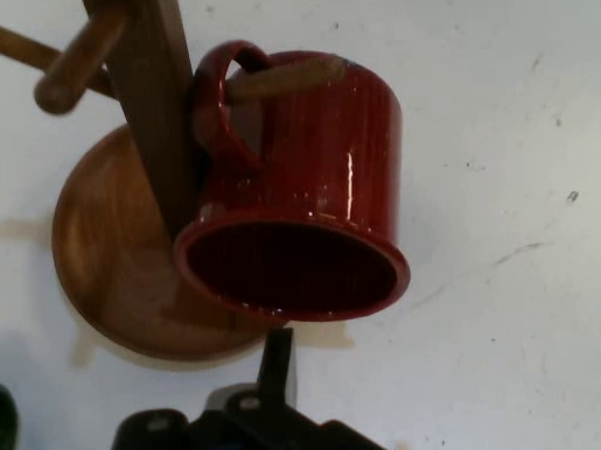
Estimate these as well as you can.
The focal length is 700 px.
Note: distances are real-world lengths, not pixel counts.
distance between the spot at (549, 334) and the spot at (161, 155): 0.23 metres.
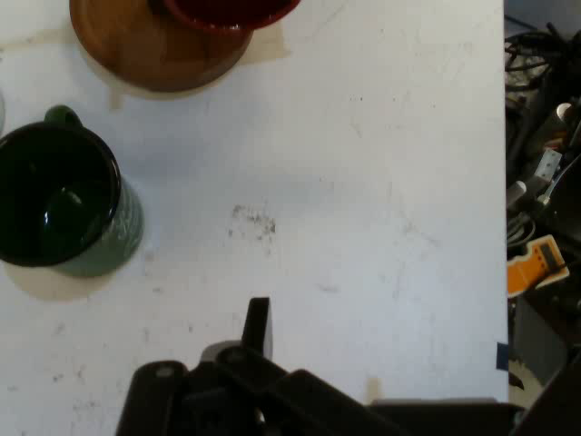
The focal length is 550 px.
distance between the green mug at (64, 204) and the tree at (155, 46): 0.14 metres.
